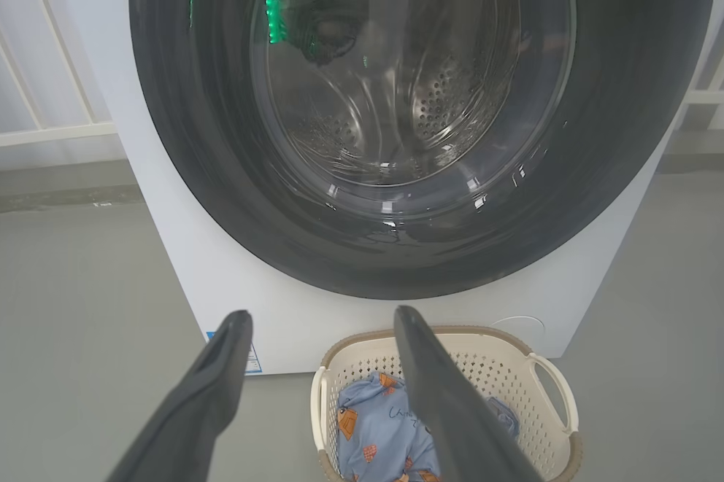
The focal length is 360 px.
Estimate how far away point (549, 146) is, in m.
0.351
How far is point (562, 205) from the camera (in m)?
0.362
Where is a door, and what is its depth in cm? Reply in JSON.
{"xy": [210, 183], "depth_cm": 36.0}
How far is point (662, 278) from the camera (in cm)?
73.5
